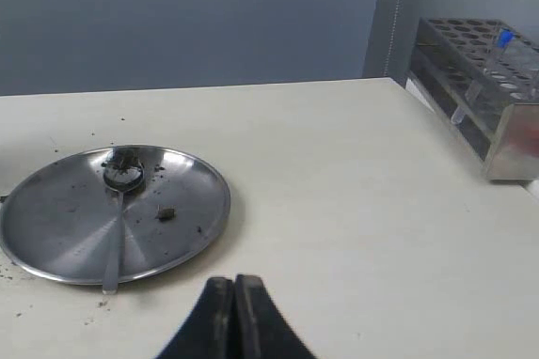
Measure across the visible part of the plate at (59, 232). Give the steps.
True size ≈ 20.0 cm
Edge pixels: (9, 256), (219, 173)
Size in the image = √((219 − 9)² + (256 − 173)²) = 226 px
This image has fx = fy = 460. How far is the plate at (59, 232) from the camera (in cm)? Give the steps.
Distance from the camera = focal length × true size / size in the image = 460 × 20.0 / 226 = 40.7 cm
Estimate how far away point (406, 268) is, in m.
0.385
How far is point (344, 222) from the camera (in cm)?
43.3
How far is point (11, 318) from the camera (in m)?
0.339
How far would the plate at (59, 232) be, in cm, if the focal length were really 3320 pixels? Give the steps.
Distance from the camera = focal length × true size / size in the image = 3320 × 20.0 / 226 = 293.8 cm
